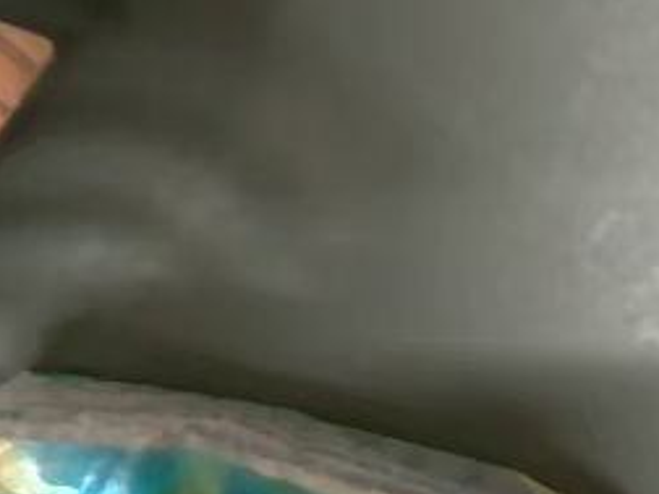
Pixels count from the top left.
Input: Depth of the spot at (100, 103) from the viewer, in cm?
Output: 10.3 centimeters
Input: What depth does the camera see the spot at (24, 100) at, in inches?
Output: 3.7 inches
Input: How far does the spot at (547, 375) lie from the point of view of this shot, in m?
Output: 0.100 meters
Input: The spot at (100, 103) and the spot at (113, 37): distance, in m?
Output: 0.008 meters
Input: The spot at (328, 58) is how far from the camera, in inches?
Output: 4.1 inches
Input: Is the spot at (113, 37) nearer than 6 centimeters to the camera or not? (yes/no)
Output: no
